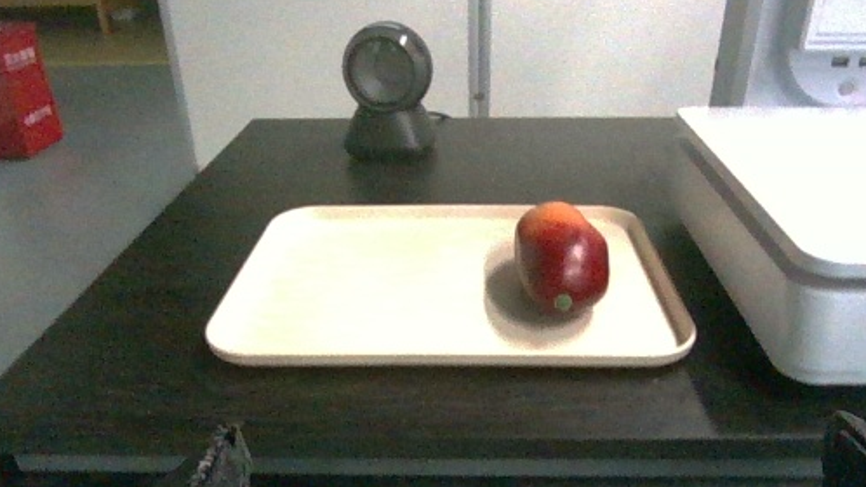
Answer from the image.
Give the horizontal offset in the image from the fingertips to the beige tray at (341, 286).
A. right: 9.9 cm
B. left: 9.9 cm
B

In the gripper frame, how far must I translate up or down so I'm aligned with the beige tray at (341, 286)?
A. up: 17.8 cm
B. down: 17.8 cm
B

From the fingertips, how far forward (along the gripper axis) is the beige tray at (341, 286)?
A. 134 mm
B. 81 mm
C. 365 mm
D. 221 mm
C

